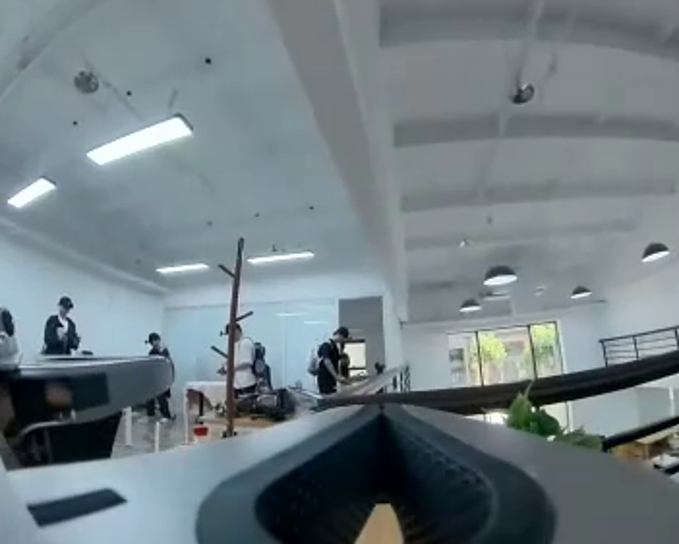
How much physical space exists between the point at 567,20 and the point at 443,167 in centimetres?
249.4

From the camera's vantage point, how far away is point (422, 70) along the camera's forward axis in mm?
2500

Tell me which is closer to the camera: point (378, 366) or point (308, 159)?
point (308, 159)

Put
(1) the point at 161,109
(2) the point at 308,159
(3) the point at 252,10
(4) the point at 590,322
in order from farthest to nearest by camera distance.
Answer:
(4) the point at 590,322, (2) the point at 308,159, (1) the point at 161,109, (3) the point at 252,10

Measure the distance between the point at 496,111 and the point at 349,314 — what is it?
4.39 m

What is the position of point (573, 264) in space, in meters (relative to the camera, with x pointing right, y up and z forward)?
(5.853, 0.177, 6.020)

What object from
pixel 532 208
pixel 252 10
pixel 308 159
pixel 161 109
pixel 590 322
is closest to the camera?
pixel 252 10

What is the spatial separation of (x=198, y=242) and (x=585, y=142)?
748.3 centimetres

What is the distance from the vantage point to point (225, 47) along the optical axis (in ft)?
7.45

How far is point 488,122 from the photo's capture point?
3.11 m

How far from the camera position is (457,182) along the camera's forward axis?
4.27 m

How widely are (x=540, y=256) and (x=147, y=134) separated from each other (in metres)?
7.39

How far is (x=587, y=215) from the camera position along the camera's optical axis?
4568 mm

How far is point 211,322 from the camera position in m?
6.19

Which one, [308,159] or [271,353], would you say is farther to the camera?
[271,353]

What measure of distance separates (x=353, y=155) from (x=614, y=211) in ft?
20.08

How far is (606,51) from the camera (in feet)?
5.88

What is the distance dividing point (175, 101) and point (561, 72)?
4204mm

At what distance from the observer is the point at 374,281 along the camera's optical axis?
5.89 metres

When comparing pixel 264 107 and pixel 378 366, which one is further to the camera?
pixel 378 366

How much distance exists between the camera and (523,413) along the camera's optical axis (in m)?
0.45

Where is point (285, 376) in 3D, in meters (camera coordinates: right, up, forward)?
(-1.108, -2.081, 5.737)

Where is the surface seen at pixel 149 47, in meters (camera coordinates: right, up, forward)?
(-1.851, 2.067, 2.161)
